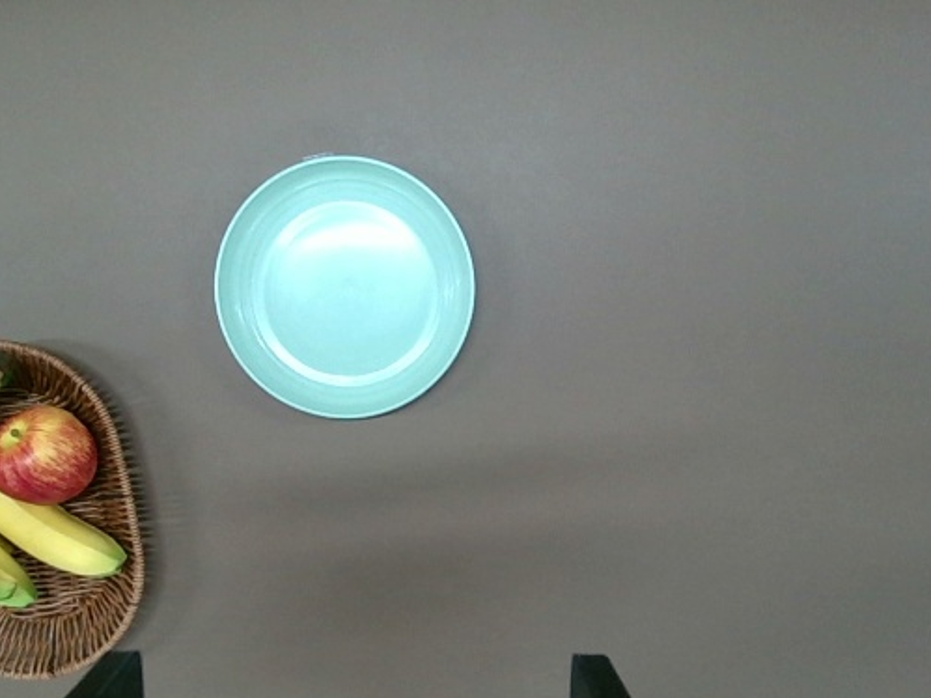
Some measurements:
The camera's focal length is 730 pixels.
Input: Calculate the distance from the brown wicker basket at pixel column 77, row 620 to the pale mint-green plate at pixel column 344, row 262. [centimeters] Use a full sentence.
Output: The distance from the brown wicker basket at pixel column 77, row 620 to the pale mint-green plate at pixel column 344, row 262 is 37.2 centimeters.
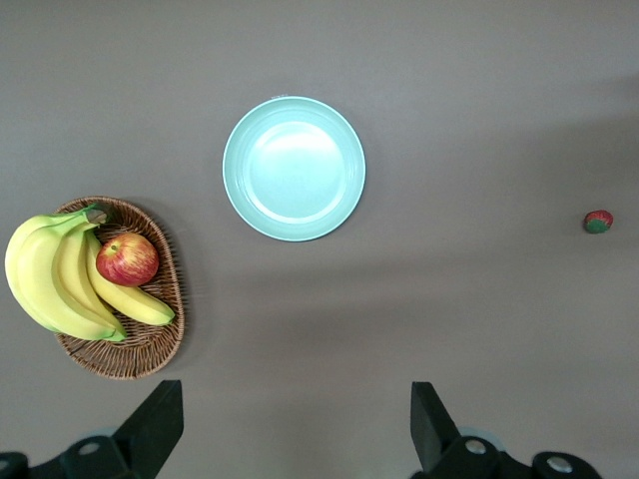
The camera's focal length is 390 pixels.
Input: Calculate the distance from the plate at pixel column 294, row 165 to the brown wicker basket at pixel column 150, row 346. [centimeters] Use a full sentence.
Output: The distance from the plate at pixel column 294, row 165 to the brown wicker basket at pixel column 150, row 346 is 35.7 centimeters.
